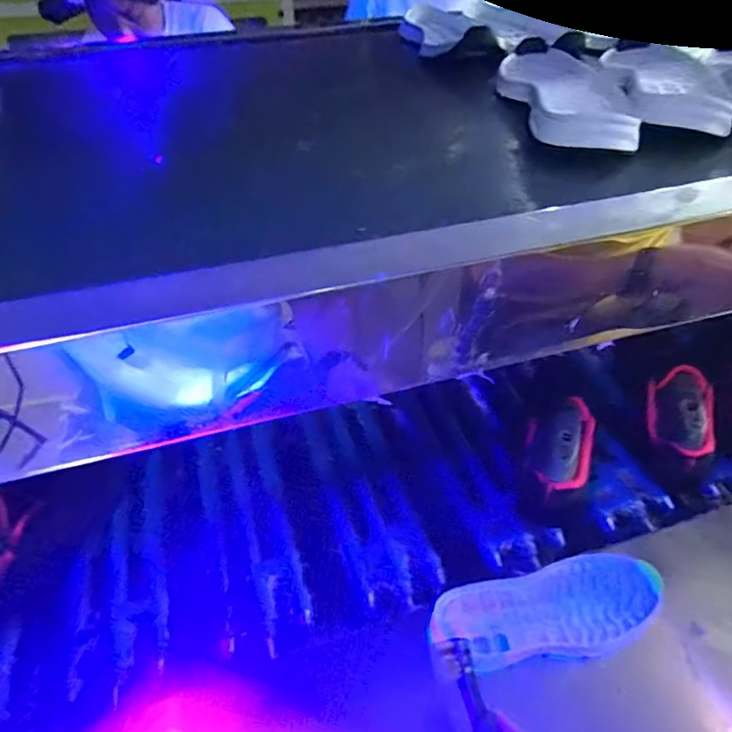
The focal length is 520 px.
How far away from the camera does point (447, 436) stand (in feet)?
2.284

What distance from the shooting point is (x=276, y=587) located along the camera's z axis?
0.532 meters

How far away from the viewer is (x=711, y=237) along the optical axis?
0.823 metres

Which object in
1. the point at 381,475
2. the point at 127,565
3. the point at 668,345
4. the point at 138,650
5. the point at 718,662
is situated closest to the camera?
the point at 718,662

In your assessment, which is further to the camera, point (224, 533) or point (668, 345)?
point (668, 345)

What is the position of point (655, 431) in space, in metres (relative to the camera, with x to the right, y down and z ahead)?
(0.326, 0.074, 0.583)

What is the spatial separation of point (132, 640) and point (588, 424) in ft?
1.705

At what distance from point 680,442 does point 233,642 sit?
0.504 meters

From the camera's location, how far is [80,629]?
0.507m

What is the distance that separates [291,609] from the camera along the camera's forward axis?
1.688ft

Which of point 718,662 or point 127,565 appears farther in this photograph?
point 127,565

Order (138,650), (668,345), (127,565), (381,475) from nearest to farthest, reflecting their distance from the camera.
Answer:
1. (138,650)
2. (127,565)
3. (381,475)
4. (668,345)

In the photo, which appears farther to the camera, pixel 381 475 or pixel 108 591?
pixel 381 475

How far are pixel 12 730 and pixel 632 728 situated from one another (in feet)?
1.752

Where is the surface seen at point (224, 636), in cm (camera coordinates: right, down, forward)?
(-13.8, 26.3, 50.3)

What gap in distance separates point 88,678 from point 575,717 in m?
0.457

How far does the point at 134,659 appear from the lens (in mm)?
492

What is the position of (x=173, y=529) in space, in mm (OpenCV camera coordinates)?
(-217, 185, 584)

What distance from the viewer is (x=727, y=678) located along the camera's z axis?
0.418 meters

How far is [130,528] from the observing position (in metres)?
0.577

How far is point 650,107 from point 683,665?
0.475 metres

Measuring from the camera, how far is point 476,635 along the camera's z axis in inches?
17.66

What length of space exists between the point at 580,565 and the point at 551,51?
21.08 inches
